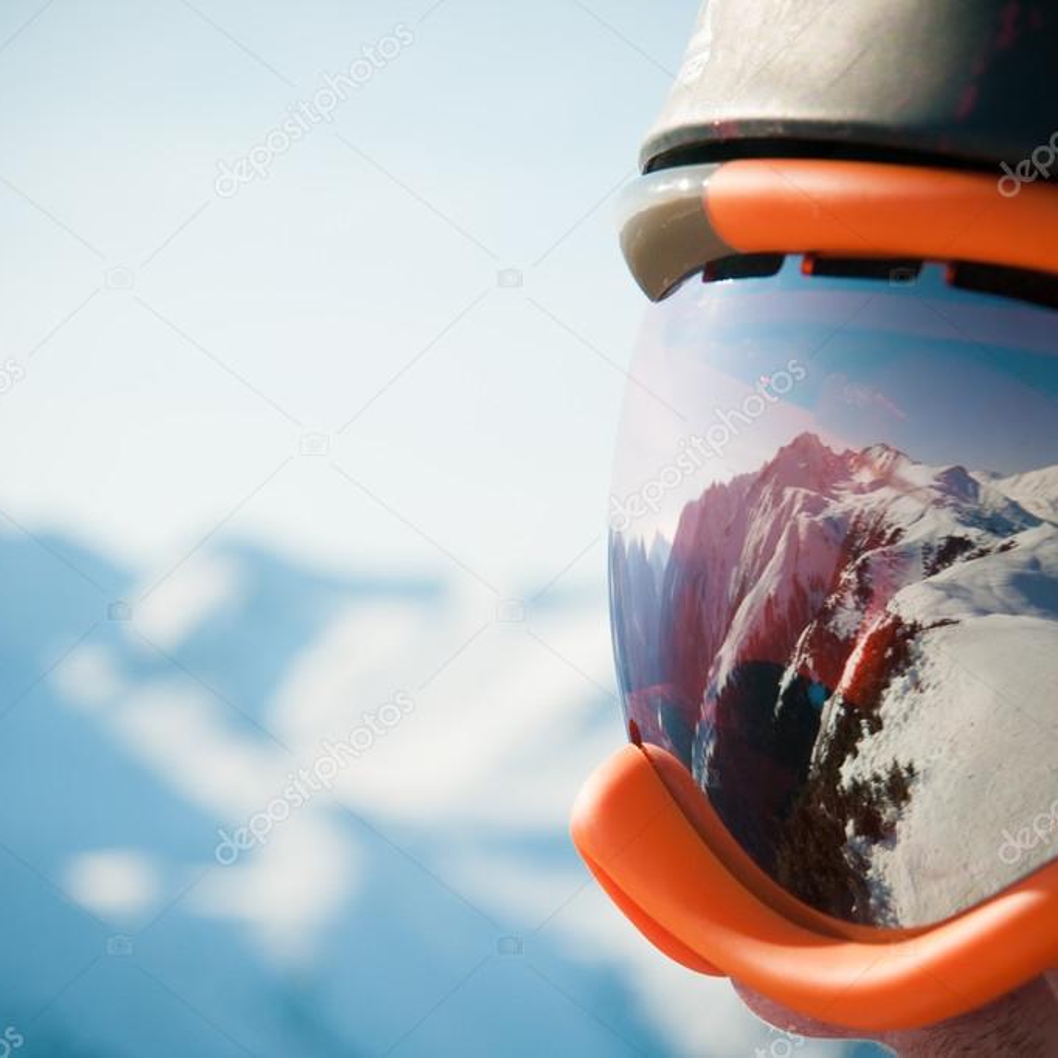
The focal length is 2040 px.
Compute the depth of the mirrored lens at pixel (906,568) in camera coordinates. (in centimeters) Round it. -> Somewhere near 30 cm.
